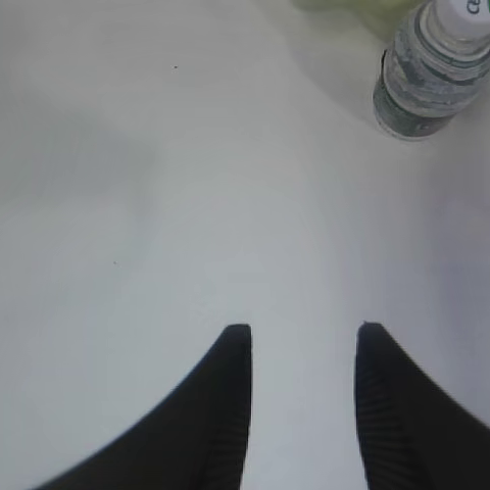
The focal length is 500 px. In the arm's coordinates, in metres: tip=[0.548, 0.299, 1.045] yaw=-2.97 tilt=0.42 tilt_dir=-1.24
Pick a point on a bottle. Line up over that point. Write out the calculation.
Bottle: at (435, 66)
Going straight down, the gripper lands at: (322, 290)
Gap right in the image: about 0.058 m
Gap up in the image: about 0.124 m
Image right, in the arm's axes = (cos(yaw), sin(yaw)) = (cos(-2.97), sin(-2.97)) = (-0.985, -0.171)
Image up, in the arm's axes = (-sin(yaw), cos(yaw)) = (0.171, -0.985)
Move = gap right * image right + gap up * image up = 0.058 * (-0.985, -0.171) + 0.124 * (0.171, -0.985) = (-0.036, -0.132) m
Target = tip + move = (0.548, 0.299) + (-0.036, -0.132) = (0.512, 0.167) m
Length of the move = sqrt((-0.036)^2 + (-0.132)^2) = 0.137 m
Lined up before moving (within 0.02 m)? 0.137 >= 0.02, so no
